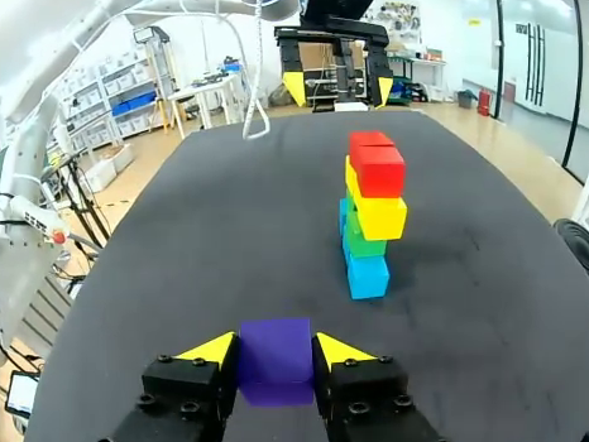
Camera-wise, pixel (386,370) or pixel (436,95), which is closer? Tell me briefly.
I'd say pixel (386,370).
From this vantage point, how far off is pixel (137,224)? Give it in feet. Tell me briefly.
1.2 feet from the camera.
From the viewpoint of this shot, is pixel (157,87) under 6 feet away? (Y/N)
N
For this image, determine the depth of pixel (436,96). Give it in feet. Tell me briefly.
Approximately 12.4 feet.
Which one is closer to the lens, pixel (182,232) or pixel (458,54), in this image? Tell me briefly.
Pixel (182,232) is closest.
